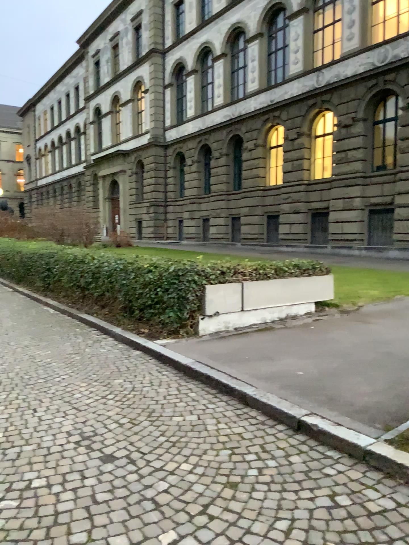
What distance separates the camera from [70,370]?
16.2ft

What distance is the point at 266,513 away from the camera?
2447 mm

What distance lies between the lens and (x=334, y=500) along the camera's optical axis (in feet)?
8.40

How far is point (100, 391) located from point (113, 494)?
1743 mm

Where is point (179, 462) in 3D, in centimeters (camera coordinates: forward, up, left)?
(299, -130, 16)

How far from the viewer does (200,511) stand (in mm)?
2467

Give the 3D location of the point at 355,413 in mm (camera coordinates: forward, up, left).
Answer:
(3504, -1140, -1183)

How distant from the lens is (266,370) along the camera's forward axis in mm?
4578

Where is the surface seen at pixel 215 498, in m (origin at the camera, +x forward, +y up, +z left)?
(2.59, -1.33, -0.07)

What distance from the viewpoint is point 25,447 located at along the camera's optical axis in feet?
10.5

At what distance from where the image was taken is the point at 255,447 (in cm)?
319

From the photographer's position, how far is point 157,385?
179 inches

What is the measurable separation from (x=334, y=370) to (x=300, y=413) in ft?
3.57

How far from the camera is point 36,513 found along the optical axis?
2451mm

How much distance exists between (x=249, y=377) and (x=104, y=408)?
1393 mm
